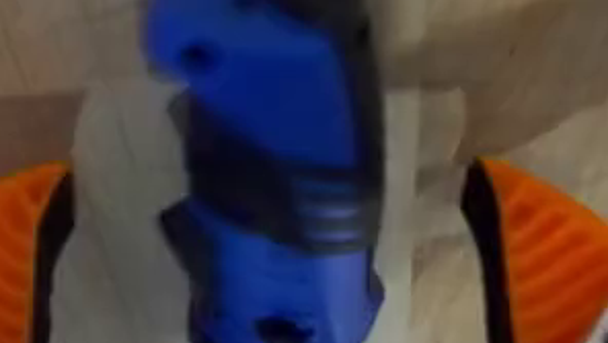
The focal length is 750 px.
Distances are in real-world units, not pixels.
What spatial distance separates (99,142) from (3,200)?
29 millimetres

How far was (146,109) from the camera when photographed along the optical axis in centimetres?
19.0

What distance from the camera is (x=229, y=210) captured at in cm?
17.9

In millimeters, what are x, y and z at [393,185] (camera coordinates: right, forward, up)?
(26, 223, -4)

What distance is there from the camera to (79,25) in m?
0.170

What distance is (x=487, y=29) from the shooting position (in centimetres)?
18.8

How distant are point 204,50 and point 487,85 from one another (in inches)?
3.04

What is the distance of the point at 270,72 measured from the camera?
0.169m

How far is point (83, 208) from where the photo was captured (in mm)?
212

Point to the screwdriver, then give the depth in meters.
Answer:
[268,272], 0.174 meters

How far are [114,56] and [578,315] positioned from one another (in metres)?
0.116

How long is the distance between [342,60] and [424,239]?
91 mm

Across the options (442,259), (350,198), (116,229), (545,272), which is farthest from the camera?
(442,259)

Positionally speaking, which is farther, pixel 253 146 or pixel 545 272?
pixel 253 146

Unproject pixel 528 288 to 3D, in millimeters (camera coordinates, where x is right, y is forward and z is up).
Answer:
(38, 129, -20)

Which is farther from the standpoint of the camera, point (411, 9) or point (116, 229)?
point (116, 229)

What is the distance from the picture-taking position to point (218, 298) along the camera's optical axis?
189 millimetres

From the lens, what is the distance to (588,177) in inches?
9.11
